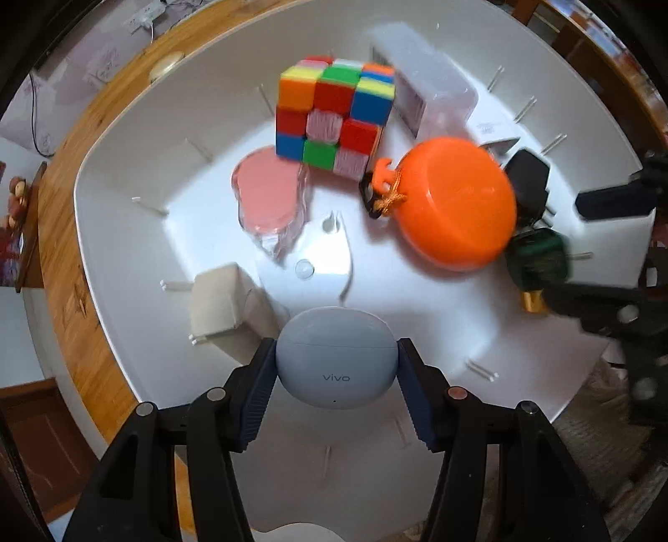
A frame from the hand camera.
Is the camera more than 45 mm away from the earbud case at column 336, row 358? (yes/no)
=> yes
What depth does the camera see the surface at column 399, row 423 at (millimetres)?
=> 134 mm
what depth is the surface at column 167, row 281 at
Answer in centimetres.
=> 13.4 cm
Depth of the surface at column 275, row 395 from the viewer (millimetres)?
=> 149 mm
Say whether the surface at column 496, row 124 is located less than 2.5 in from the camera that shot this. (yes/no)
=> no
